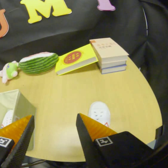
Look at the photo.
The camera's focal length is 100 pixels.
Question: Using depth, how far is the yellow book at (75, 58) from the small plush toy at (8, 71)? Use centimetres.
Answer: It's about 48.1 cm.

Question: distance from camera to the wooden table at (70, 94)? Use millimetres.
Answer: Looks like 470 mm.

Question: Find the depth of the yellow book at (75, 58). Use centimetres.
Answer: 56.8 cm or so.

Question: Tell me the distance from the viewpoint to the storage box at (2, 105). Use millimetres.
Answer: I'd say 335 mm.

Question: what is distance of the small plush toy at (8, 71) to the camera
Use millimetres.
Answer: Somewhere near 518 mm.

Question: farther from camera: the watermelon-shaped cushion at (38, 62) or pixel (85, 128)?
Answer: The watermelon-shaped cushion at (38, 62) is the farther one.

